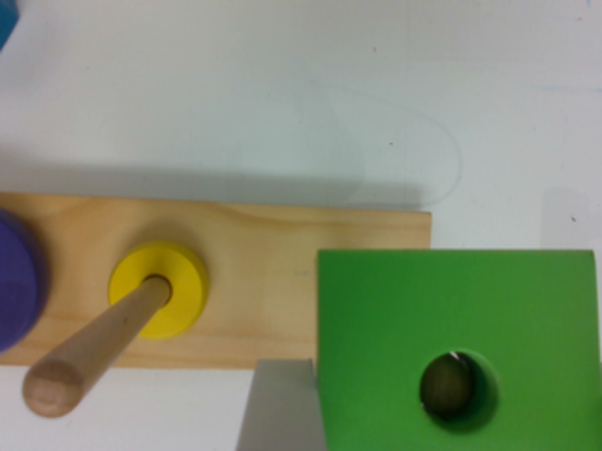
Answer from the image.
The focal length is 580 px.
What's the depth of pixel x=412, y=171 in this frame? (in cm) 32.1 cm
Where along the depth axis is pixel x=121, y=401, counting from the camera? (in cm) 31.4 cm
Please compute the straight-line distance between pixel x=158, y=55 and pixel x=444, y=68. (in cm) 15.6 cm
